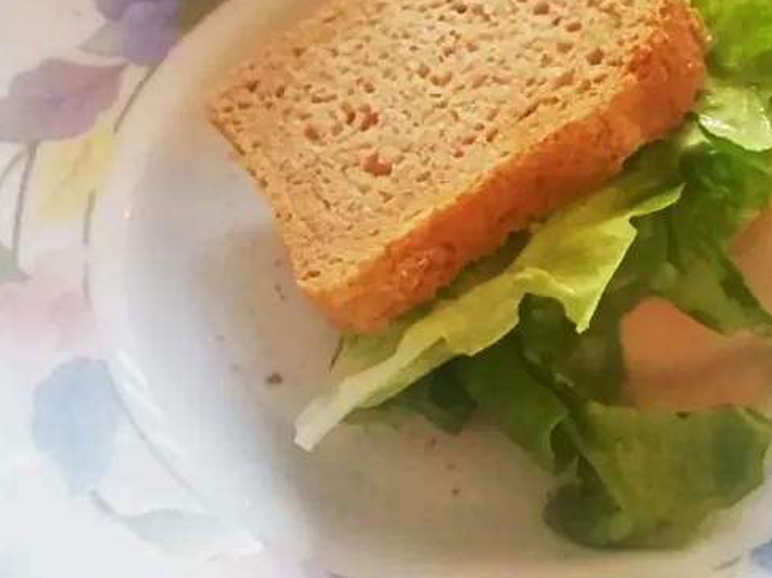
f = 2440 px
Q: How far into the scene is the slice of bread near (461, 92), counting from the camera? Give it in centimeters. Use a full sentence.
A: The slice of bread near (461, 92) has a depth from the camera of 50.3 cm.
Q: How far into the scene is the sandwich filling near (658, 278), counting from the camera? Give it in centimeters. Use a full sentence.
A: The sandwich filling near (658, 278) has a depth from the camera of 48.9 cm.
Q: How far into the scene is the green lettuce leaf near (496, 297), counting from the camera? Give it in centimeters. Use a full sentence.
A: The green lettuce leaf near (496, 297) has a depth from the camera of 48.1 cm.
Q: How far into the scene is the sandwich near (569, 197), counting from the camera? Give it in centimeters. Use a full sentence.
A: The sandwich near (569, 197) has a depth from the camera of 49.2 cm.
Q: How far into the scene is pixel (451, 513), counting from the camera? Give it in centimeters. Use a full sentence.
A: Pixel (451, 513) has a depth from the camera of 50.0 cm.
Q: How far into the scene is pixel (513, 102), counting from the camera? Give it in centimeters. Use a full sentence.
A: Pixel (513, 102) has a depth from the camera of 49.5 cm.
